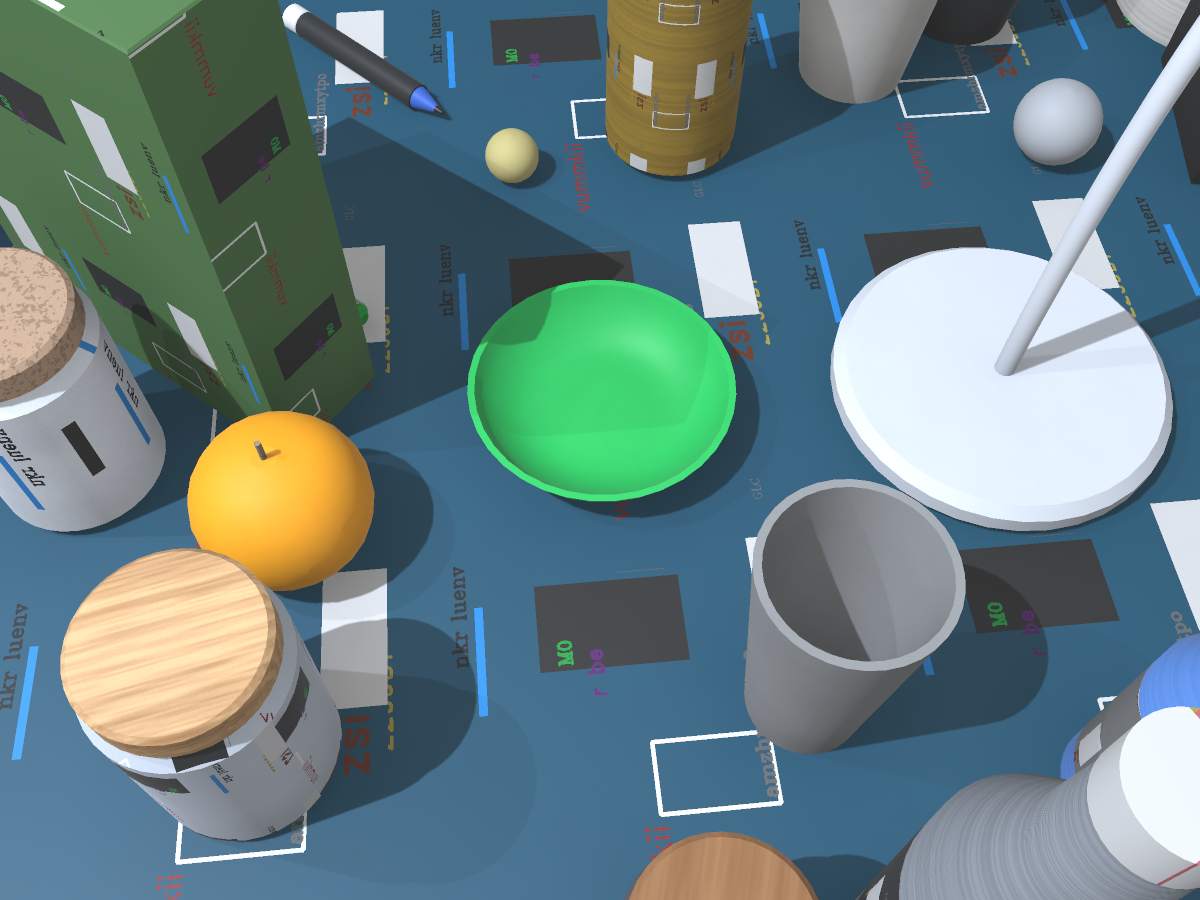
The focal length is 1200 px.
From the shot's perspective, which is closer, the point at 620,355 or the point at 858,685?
the point at 858,685

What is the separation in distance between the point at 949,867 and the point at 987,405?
0.274 m

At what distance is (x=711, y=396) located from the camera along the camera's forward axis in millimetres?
527

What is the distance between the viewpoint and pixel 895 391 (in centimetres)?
52.5

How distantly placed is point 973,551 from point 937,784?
10.3cm

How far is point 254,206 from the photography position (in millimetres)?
416

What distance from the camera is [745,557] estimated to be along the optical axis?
50.2 centimetres

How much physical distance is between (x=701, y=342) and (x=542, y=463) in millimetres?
91

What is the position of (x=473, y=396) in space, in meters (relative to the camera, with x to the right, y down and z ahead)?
(-0.054, -0.023, 0.513)

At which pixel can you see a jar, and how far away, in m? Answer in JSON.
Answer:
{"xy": [202, 693], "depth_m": 0.355}

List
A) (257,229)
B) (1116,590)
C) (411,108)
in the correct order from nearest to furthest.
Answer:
(257,229) < (1116,590) < (411,108)

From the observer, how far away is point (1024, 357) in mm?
535

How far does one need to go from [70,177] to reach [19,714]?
0.676 feet

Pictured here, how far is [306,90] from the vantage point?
25.48 inches

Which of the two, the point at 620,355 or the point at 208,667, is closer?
the point at 208,667

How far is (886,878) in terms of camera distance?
13.55 inches

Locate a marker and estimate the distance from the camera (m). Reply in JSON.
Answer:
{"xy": [359, 59], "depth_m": 0.642}

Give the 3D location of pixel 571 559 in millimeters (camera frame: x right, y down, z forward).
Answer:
(-12, 46, 500)

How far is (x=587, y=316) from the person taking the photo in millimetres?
551
